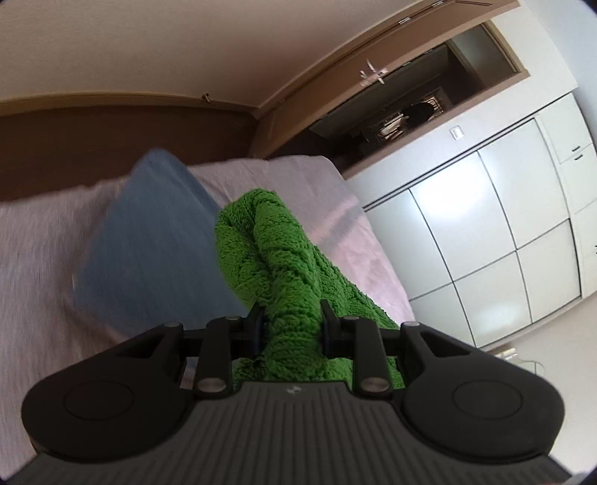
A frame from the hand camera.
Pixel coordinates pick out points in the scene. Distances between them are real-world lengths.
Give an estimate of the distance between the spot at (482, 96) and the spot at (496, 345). Around 2.14m
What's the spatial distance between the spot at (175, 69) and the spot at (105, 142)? Around 0.52m
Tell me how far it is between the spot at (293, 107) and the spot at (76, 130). Around 1.39m
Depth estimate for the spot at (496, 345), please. Around 1.93m
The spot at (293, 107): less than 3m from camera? Yes
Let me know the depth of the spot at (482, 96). Around 1.53m
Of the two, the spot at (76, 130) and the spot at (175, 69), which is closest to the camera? The spot at (76, 130)
